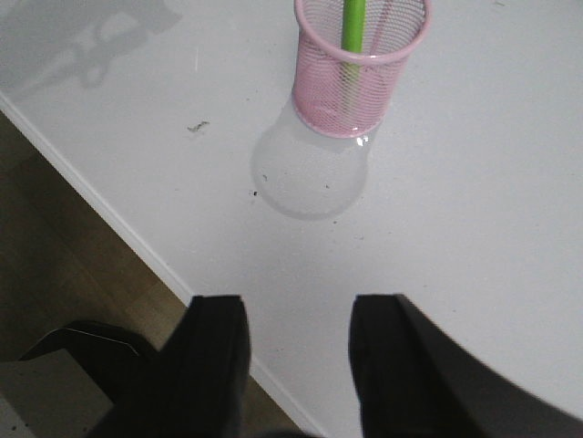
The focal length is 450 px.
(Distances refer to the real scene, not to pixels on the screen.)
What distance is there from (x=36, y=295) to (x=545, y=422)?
116.0cm

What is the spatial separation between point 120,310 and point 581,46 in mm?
977

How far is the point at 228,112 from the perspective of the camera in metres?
0.37

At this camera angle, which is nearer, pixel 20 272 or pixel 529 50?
pixel 529 50

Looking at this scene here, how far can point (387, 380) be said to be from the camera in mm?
83

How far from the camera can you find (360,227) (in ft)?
1.12

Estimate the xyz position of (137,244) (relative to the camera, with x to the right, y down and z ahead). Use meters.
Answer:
(-0.110, 0.026, 0.328)

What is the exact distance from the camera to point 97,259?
42.35 inches

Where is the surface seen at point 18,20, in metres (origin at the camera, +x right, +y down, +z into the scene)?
(-0.237, -0.165, 0.397)

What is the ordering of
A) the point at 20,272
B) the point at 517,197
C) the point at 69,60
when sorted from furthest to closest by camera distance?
the point at 20,272, the point at 69,60, the point at 517,197

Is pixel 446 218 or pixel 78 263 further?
pixel 78 263

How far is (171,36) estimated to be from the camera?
0.40 meters

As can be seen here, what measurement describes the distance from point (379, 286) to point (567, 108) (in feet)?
0.78

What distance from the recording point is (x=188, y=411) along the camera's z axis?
2.99 inches

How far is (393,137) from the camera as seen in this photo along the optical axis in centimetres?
37.3

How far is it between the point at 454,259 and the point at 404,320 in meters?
0.26

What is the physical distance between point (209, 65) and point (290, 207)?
149 mm

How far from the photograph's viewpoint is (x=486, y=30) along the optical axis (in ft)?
1.39

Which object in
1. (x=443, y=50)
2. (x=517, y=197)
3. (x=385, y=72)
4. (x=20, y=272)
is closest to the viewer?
(x=385, y=72)

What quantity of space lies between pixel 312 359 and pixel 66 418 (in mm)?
596

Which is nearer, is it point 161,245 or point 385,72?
point 385,72

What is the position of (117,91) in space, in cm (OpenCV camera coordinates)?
(-14.2, -9.7, 37.5)

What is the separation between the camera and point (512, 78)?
40.3 cm
